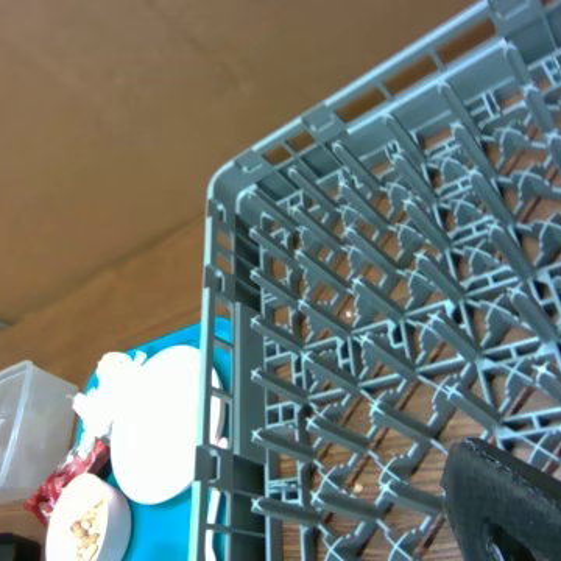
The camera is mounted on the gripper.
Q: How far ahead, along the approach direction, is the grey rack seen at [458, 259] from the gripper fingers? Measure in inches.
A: 13.1 in
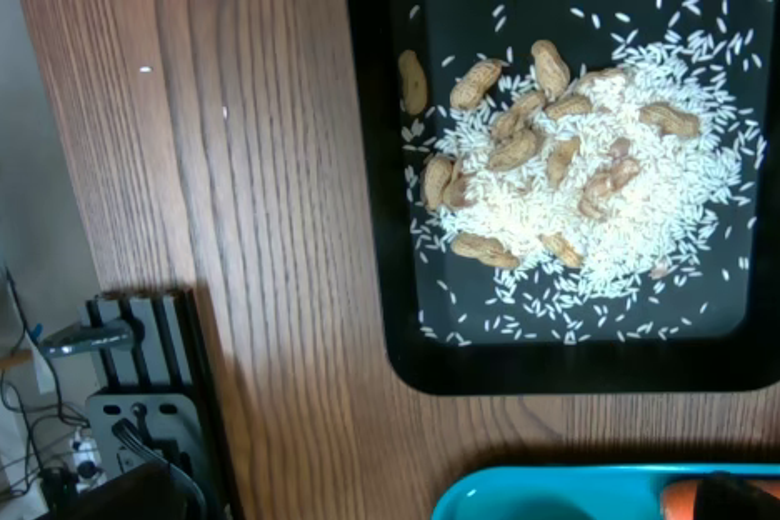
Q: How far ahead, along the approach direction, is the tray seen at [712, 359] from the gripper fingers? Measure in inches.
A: 6.1 in
